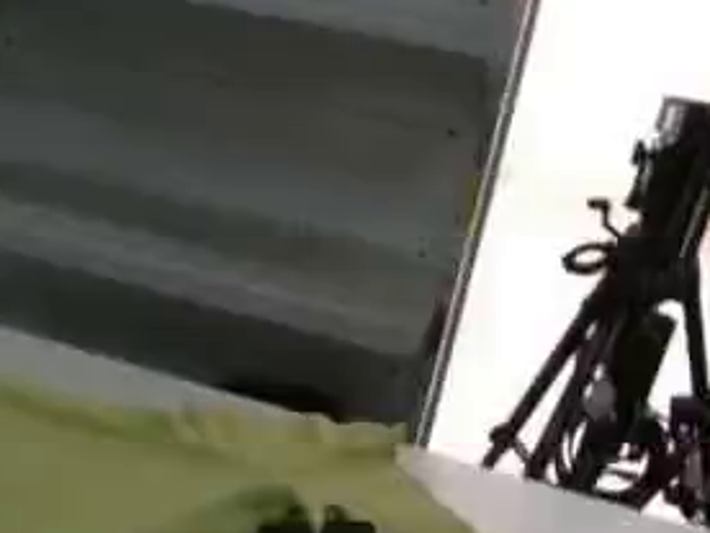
The depth of the spot at (219, 32) is one hundred forty-one centimetres.
Between the spot at (286, 14) and the spot at (361, 274), the one closer to the camera is the spot at (286, 14).
The direct distance between the spot at (340, 263) and the spot at (361, 274) works out to four centimetres.
Weighing the spot at (484, 505) against the spot at (562, 436) for camera distance, the nearer is the spot at (484, 505).
The vector from the spot at (562, 436) to the spot at (433, 441) has a length of thirty-eight centimetres.
The estimated depth of the spot at (433, 441) from the camera is one hundred forty-eight centimetres.
The camera sees the spot at (340, 263) at a depth of one hundred twenty-eight centimetres.
The straight-line distance between the spot at (484, 505) and the spot at (219, 32) is one hundred seven centimetres.
